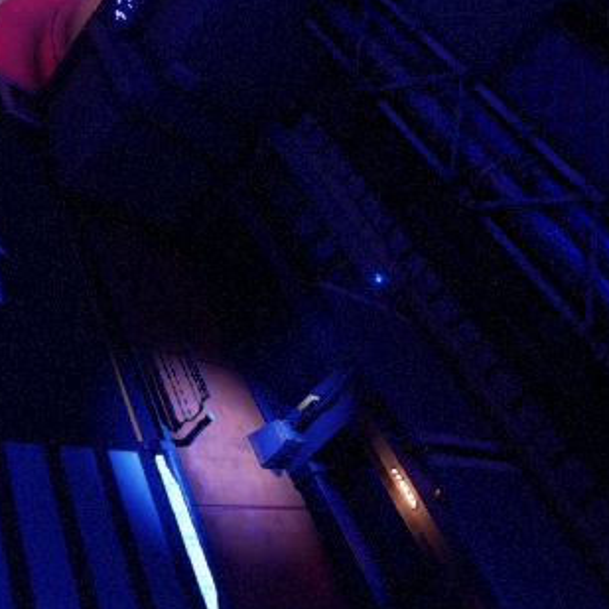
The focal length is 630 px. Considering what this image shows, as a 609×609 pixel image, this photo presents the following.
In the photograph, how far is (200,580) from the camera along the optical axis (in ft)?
42.2

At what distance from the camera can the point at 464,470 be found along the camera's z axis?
34.3 feet

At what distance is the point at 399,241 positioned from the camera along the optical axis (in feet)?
55.9

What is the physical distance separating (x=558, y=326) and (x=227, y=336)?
1079 centimetres

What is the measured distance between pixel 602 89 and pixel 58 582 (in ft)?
59.5

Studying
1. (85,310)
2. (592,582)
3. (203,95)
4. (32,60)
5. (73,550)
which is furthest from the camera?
(32,60)

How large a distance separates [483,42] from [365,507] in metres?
14.9

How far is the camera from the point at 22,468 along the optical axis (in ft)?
40.7

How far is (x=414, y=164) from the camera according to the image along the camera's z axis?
57.2 ft

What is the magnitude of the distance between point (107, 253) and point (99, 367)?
4.91m

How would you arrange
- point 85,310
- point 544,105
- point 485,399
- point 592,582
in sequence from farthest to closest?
1. point 544,105
2. point 85,310
3. point 485,399
4. point 592,582

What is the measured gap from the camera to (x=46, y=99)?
23961 mm

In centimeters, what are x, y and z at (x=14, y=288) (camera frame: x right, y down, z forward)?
(-665, -29, 1614)

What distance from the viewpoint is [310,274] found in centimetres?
1958

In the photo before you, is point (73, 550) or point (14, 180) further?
point (14, 180)

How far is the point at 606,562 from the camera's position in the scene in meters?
11.4

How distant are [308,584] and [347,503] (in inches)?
102

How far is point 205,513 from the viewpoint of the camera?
46.6 feet

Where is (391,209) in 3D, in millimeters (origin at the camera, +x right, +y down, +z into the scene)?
(2535, -2590, 17612)

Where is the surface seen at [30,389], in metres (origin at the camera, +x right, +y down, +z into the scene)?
(-5.54, 1.83, 14.02)

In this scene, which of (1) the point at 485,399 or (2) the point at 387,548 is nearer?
(1) the point at 485,399

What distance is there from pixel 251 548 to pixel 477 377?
6.50m

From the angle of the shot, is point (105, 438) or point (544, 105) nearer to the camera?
point (105, 438)
